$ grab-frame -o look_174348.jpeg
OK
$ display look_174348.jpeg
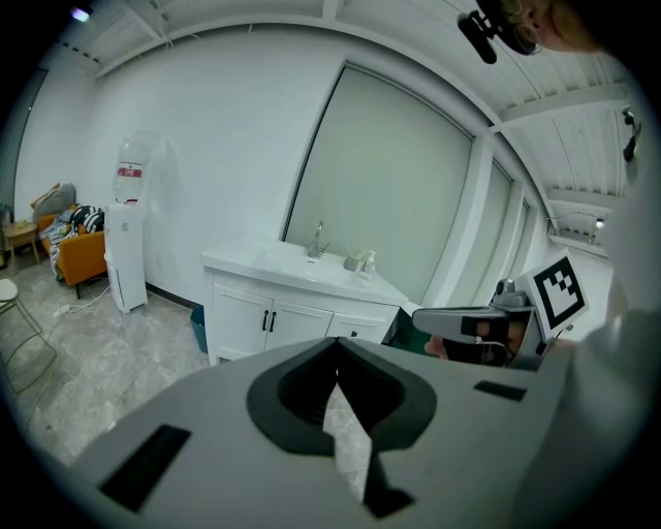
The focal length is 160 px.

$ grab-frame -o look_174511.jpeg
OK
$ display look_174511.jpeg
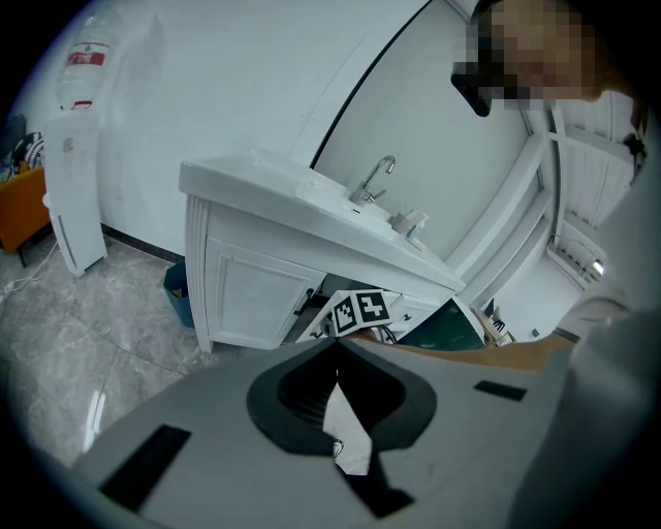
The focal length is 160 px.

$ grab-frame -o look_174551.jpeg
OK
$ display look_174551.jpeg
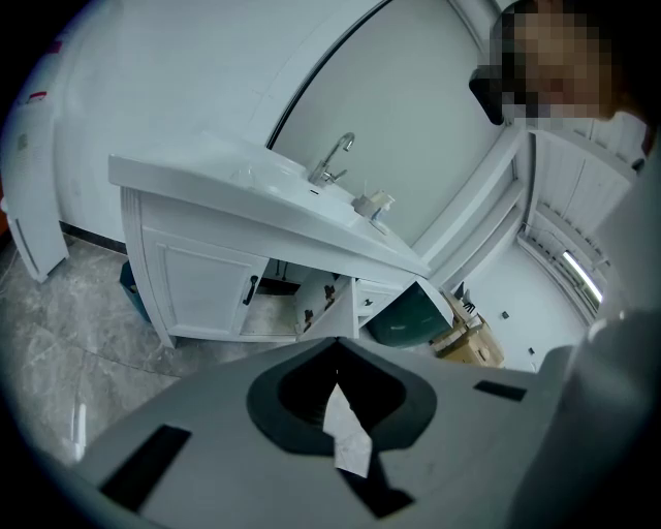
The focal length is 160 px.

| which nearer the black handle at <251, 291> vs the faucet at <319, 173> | The black handle. |
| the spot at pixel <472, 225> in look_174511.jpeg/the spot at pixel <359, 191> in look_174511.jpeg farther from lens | The spot at pixel <472, 225> in look_174511.jpeg. |
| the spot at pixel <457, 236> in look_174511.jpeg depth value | 124.7 cm. |
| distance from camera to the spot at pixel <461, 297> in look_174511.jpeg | 195.4 cm. |
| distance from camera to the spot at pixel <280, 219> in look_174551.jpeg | 26.1 cm. |
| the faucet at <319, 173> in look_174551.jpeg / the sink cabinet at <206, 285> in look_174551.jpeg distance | 59.7 cm. |
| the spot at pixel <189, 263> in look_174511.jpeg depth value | 28.6 cm. |
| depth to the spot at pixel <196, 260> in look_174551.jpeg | 28.0 cm. |
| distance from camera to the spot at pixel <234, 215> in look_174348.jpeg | 96.1 cm. |
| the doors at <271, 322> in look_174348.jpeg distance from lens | 69.5 cm. |
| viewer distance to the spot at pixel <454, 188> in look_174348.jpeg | 126.4 cm. |
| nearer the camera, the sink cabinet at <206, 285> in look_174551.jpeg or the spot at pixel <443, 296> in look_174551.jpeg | The sink cabinet at <206, 285> in look_174551.jpeg. |
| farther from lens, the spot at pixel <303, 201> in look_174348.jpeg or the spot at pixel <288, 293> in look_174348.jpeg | The spot at pixel <303, 201> in look_174348.jpeg. |
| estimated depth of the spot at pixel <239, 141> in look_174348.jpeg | 81.4 cm. |
